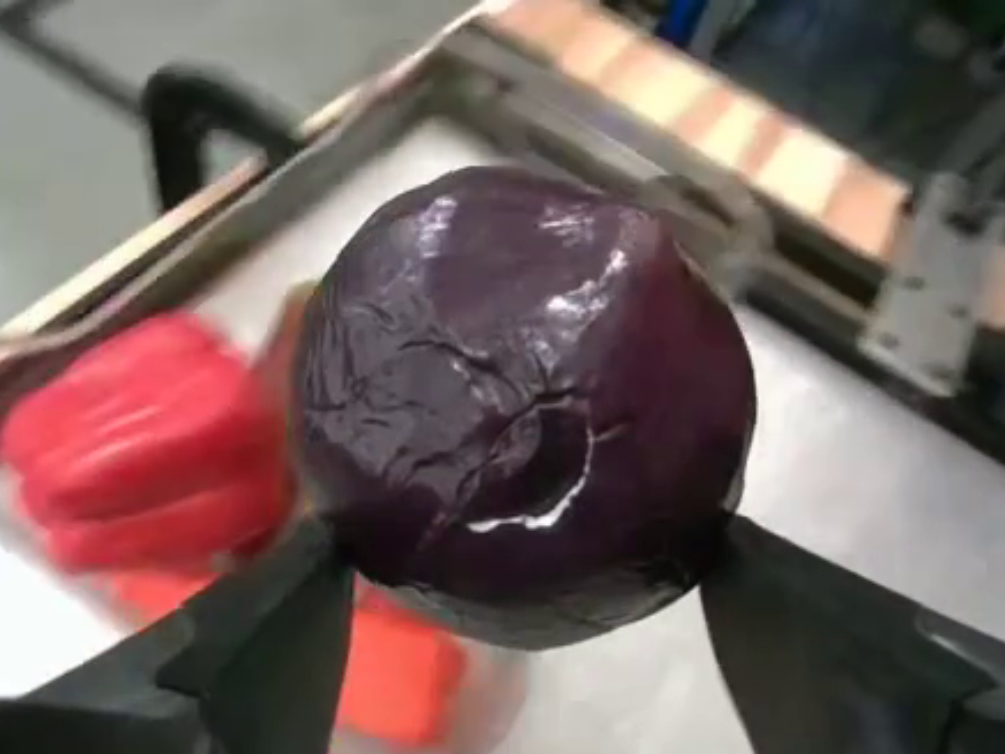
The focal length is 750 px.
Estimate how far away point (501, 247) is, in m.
0.091
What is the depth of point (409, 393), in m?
0.090
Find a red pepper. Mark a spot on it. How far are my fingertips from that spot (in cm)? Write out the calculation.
Where the fingertips would meet: at (528, 553), depth ~ 11.0 cm
Red pepper: at (141, 446), depth ~ 20.8 cm
Forward = object depth - fingertip depth = 20.8 - 11.0 = 9.8 cm
Right of the fingertips ~ -9.9 cm
Down from the fingertips ~ -1.2 cm
Distance = sqrt(forward**2 + right**2 + down**2) = sqrt(9.8**2 + (-9.9)**2 + (-1.2)**2) = 14.0 cm
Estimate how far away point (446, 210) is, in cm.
9.4
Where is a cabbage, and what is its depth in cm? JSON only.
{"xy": [526, 370], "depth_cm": 8.6}
